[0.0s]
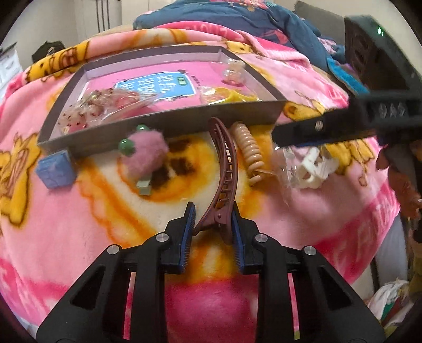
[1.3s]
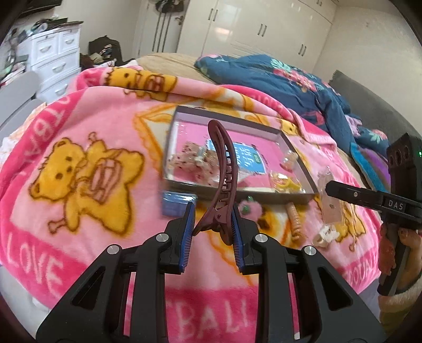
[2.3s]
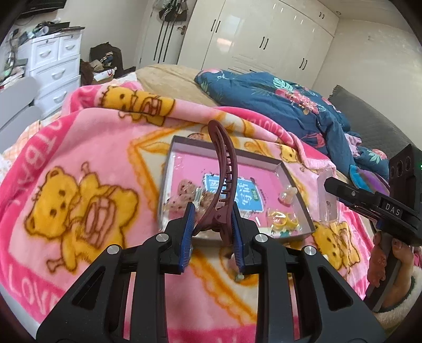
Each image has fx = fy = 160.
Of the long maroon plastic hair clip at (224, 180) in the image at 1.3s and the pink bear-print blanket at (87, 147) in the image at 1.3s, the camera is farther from the pink bear-print blanket.
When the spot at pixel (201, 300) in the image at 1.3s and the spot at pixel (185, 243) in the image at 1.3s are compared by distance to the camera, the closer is the spot at pixel (185, 243) in the image at 1.3s.
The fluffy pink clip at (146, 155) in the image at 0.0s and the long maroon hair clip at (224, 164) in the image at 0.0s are 6.1 cm apart.
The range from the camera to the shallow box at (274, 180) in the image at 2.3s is 41.4 cm.
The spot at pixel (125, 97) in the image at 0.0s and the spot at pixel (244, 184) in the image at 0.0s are 16.3 cm apart.
